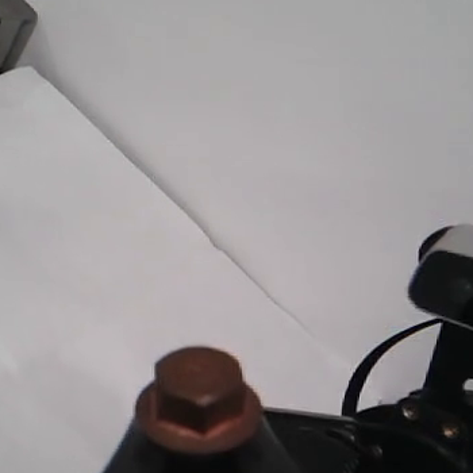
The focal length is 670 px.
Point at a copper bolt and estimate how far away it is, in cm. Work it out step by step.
Location: (197, 408)
Edge pixels: (138, 400), (258, 400)
Size in the image = 258 - 138 = 120 px
True size ≈ 1.9 cm
Depth = focal length * true size / size in the image = 670 * 1.9 / 120 = 10.6 cm
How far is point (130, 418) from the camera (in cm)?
54.1
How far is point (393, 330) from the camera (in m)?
0.700
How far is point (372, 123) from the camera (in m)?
0.633
